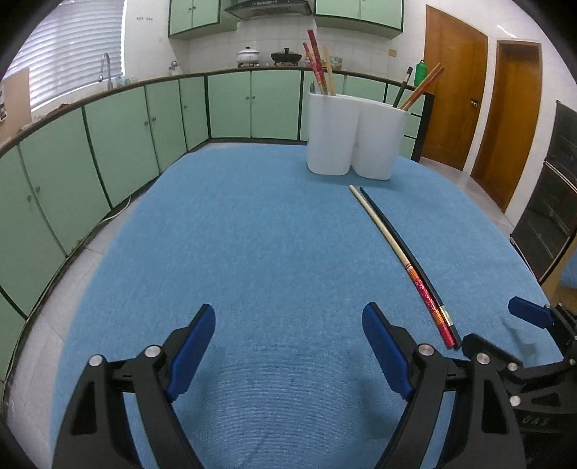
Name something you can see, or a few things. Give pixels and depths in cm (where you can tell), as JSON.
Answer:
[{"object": "white two-compartment holder", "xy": [355, 141], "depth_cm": 28.8}, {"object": "dark appliance", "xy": [555, 201]}]

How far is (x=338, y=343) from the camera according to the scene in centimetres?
13.7

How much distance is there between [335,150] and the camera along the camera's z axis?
0.958ft

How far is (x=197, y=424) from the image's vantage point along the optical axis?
3.54 inches

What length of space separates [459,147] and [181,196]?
9.850ft

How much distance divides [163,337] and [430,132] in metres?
2.85

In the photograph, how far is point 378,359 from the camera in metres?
0.09

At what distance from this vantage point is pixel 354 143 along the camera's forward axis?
0.957 feet

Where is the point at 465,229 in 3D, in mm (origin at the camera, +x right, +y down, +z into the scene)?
(257, -23, 245)

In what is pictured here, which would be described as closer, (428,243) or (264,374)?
(264,374)

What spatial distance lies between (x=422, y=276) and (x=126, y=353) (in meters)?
0.25

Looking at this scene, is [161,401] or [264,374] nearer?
[161,401]

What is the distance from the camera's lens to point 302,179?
30.6cm

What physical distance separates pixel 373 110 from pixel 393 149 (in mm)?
72

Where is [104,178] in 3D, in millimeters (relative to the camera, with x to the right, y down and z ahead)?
(-1067, -387, 912)

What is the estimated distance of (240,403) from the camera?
0.341 feet

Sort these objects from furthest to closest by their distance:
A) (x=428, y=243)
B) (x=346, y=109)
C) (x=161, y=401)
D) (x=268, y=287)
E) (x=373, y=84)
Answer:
(x=373, y=84) → (x=346, y=109) → (x=428, y=243) → (x=268, y=287) → (x=161, y=401)

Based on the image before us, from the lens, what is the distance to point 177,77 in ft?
3.98
